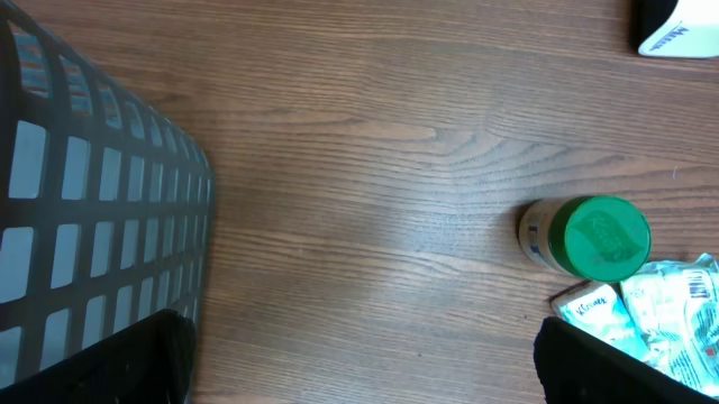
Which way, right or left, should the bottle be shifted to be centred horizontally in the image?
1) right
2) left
2) left
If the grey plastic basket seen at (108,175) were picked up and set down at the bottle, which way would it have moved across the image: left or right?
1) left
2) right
2) right
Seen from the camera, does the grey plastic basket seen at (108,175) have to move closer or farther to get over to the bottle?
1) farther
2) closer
1) farther
